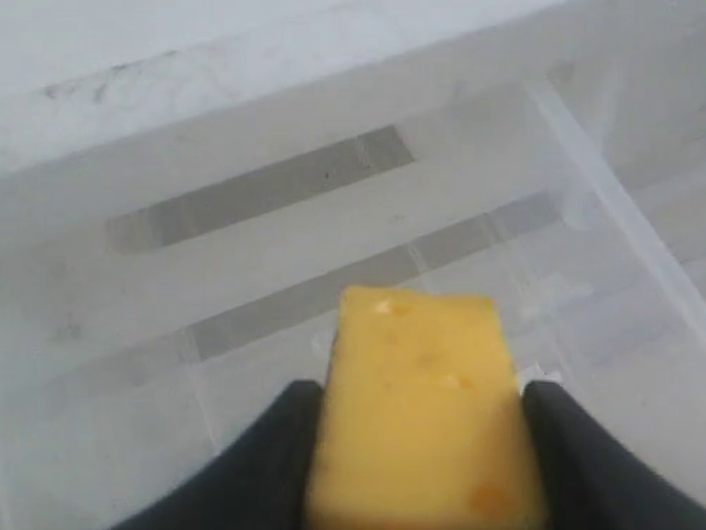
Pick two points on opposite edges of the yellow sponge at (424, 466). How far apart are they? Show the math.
Physical size ≈ 3.1 cm
Edges: (313, 466), (536, 466)
Apparent size = 536 − 313 = 223 px
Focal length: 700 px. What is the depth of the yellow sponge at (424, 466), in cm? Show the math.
Depth = focal length × physical size / apparent size = 700 × 3.1 / 223 = 9.7 cm
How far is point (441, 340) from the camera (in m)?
0.120
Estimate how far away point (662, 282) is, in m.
0.304
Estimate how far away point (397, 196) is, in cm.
19.8
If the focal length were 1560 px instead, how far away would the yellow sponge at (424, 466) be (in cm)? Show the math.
Depth = focal length × physical size / apparent size = 1560 × 3.1 / 223 = 21.7 cm
